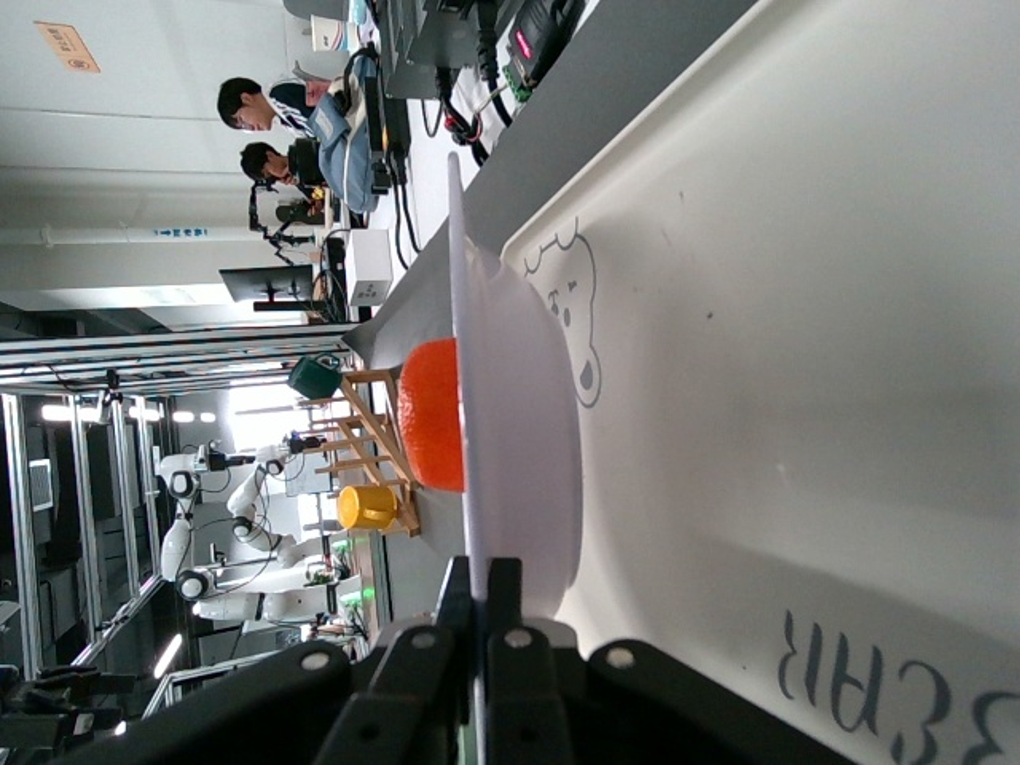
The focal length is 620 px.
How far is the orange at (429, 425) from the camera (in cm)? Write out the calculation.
Actual size ≈ 5.9 cm
Endpoints: (424, 343), (433, 486)
Size in the image = √((433 - 424)² + (486 - 343)²) = 143 px
Distance = focal length · actual size / size in the image = 620 · 5.9 / 143 = 25.6 cm
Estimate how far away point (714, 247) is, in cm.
22.0
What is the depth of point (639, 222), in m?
0.266
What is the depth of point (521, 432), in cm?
17.8
